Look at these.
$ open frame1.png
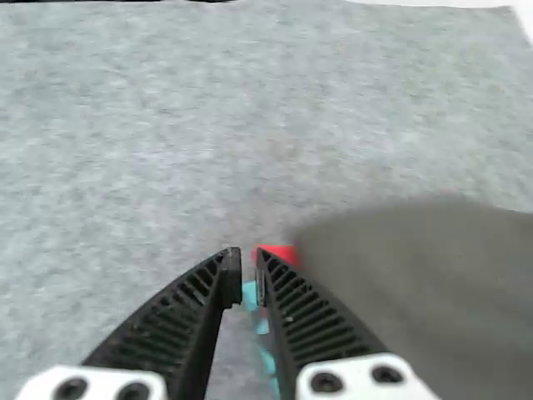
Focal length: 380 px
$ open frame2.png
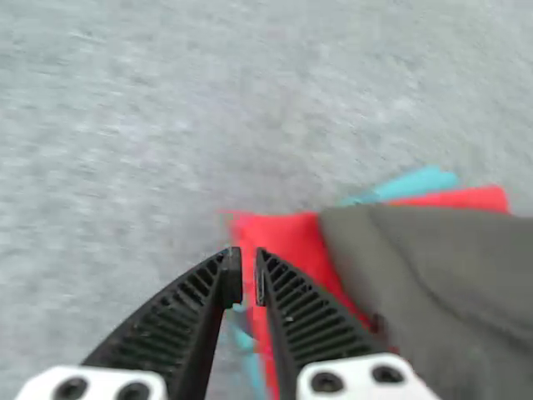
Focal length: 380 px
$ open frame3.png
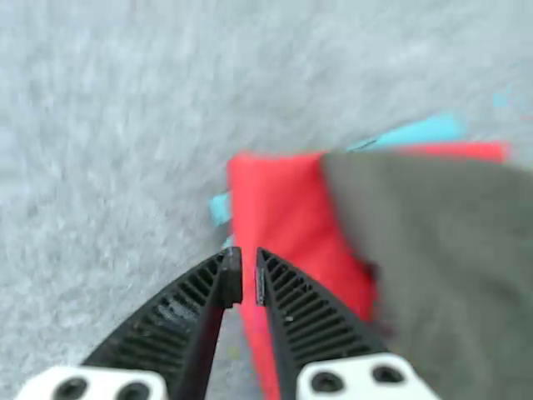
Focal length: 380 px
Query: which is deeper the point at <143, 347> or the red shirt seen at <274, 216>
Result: The red shirt seen at <274, 216>.
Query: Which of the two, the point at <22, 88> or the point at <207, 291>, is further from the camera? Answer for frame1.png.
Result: The point at <22, 88>.
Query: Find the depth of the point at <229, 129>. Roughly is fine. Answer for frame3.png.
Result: 214 millimetres.
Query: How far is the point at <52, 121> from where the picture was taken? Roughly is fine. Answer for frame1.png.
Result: 222 millimetres.
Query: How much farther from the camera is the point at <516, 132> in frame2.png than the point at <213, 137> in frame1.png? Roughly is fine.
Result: 72 millimetres.
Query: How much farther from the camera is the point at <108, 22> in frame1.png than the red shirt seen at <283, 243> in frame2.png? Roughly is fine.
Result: 86 millimetres.
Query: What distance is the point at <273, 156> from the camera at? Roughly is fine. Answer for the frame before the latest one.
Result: 239 millimetres.
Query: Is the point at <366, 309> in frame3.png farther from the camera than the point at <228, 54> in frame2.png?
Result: No.
